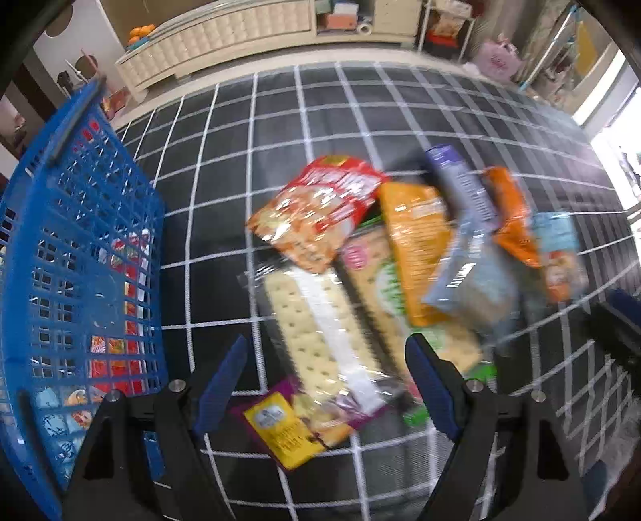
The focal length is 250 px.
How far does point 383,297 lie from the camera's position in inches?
5.22

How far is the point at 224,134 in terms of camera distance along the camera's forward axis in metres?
0.20

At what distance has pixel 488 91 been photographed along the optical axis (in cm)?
21.9

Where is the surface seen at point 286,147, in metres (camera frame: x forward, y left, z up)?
(0.185, 0.032, 0.100)

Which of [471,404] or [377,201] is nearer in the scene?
[471,404]

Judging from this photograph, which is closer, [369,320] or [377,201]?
[369,320]

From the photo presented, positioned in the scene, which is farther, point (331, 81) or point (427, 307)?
point (331, 81)

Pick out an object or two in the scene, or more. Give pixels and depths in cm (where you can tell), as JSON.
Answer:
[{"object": "blue basket", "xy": [80, 241]}, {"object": "clear cracker pack", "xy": [317, 333]}, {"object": "black checked cloth", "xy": [281, 120], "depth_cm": 19.6}, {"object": "red packet", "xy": [117, 369]}, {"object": "small yellow-purple packet", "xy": [289, 425], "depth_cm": 11.9}]

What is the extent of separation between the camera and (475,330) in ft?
0.42

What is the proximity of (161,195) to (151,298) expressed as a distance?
0.10 m

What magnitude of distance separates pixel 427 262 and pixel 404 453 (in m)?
0.12

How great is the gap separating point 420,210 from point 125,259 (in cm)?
18.6

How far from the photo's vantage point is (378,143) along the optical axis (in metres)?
0.18

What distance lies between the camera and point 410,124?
0.19 m

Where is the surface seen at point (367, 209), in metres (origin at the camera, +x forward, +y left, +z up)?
(0.151, -0.027, 0.037)

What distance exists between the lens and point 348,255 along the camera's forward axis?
142 millimetres

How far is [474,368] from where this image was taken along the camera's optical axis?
0.411 feet

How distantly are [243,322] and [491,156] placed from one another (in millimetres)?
259
